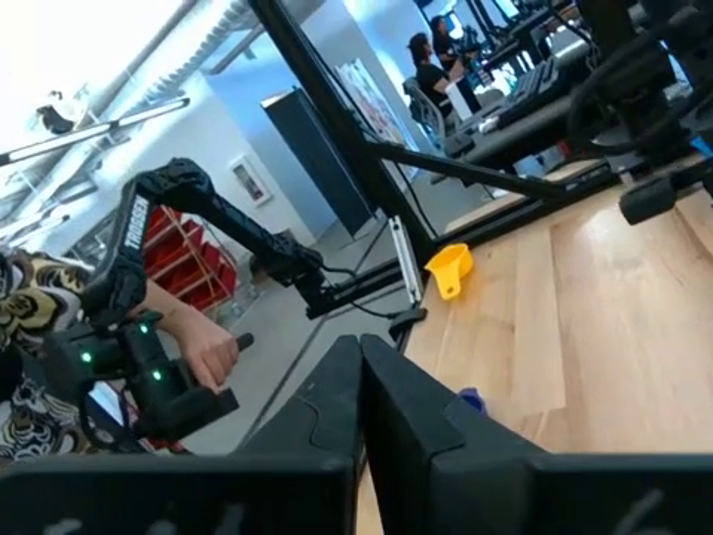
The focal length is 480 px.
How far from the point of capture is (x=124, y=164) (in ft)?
17.085

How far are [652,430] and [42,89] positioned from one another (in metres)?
5.224

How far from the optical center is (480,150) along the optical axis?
3.518 ft

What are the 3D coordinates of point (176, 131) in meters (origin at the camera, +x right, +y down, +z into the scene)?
(-2.036, -1.529, 5.289)

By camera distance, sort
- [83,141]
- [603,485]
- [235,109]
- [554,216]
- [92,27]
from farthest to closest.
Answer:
[235,109]
[83,141]
[92,27]
[554,216]
[603,485]

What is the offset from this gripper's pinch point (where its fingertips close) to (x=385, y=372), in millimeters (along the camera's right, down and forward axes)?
(3, -1, -23)

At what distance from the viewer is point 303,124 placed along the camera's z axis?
4.915m

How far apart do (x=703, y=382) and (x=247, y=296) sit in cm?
511.4

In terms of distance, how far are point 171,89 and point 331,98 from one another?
16.683 ft

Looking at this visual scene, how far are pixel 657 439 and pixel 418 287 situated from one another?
1.475ft

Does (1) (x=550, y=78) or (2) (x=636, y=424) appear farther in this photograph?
(1) (x=550, y=78)

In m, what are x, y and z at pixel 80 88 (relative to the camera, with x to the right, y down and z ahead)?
(-2.702, -1.756, 4.516)

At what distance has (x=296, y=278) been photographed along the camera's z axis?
934 millimetres

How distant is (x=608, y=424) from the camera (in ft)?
1.197

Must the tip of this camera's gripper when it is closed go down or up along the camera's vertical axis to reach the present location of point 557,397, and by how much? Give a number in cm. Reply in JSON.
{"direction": "down", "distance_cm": 8.9}

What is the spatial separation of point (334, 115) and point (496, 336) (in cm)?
42.9

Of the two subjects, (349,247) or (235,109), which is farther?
(235,109)

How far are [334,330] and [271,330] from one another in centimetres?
107.6

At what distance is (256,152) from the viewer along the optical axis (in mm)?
5425

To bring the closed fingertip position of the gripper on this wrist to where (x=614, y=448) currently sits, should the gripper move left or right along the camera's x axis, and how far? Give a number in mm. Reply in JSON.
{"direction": "right", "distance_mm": 175}

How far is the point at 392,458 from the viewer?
7.8 cm

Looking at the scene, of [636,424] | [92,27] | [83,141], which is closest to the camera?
[636,424]

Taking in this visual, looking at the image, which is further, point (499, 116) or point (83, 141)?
point (83, 141)

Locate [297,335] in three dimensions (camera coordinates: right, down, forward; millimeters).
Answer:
(-457, 516, 3679)

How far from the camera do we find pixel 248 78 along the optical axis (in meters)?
5.282

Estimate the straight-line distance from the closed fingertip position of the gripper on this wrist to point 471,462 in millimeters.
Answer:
56

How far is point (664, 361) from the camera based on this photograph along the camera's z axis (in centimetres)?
38.5
